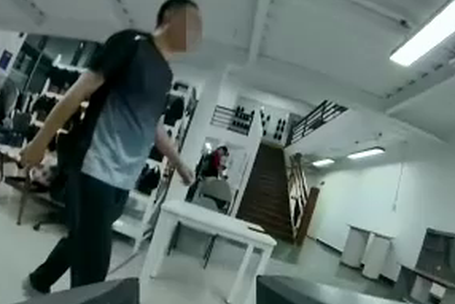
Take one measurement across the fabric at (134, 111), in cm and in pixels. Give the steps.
Real size ~ 26.9 cm
Edge pixels: (93, 100), (158, 118)
Size in the image = sqrt((158 - 93)**2 + (118 - 100)**2) = 67 px
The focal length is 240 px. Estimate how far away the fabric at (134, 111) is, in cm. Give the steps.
Depth = focal length * real size / size in the image = 240 * 26.9 / 67 = 96.4 cm
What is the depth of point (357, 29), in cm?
197.4
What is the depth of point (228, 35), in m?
2.89
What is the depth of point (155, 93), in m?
0.97
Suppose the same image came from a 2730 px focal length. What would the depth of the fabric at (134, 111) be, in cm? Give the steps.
Depth = focal length * real size / size in the image = 2730 * 26.9 / 67 = 1096.1 cm
